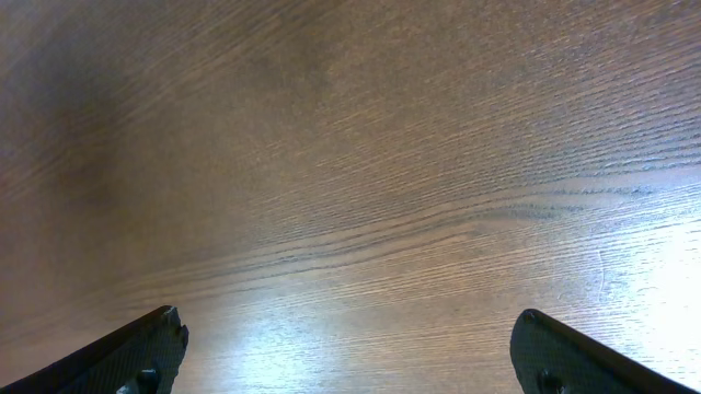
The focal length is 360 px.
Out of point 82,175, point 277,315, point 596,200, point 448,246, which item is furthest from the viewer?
point 82,175

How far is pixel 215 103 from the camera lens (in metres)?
0.279

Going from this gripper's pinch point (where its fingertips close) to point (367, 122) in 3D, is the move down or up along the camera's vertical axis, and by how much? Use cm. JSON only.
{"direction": "up", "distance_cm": 8.5}

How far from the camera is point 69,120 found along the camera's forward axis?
33.8 centimetres

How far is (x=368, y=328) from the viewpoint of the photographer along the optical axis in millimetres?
292

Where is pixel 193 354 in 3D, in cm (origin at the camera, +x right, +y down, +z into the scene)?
(-16.5, 16.9, 37.8)

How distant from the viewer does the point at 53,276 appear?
423 mm

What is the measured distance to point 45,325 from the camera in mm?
462

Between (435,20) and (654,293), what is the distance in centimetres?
21.3

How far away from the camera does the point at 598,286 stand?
224 millimetres

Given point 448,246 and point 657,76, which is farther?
point 448,246

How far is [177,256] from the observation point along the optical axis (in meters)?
0.342

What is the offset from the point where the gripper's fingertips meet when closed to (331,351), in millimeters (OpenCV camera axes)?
(-14, 103, 218)

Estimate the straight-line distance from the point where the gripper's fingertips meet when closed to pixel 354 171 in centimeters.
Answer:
17.0

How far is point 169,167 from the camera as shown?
313mm

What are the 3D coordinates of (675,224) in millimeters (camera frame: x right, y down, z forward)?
(187, 17, 201)

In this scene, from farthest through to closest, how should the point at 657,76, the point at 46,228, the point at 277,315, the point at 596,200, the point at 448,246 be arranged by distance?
the point at 46,228 → the point at 277,315 → the point at 448,246 → the point at 596,200 → the point at 657,76

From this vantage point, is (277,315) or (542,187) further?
(277,315)

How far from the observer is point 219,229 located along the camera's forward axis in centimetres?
31.4

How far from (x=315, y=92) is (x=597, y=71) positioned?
16.8 cm

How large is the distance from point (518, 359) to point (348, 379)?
0.843ft

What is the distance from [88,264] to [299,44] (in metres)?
0.348

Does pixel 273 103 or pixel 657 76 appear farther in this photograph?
pixel 273 103

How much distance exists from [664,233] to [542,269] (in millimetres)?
68

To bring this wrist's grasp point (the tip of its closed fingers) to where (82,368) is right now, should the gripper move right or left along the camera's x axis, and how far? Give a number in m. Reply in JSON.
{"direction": "left", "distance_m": 0.046}

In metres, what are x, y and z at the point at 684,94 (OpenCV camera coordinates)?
(0.175, -0.053, 0.183)

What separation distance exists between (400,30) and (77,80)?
296 mm
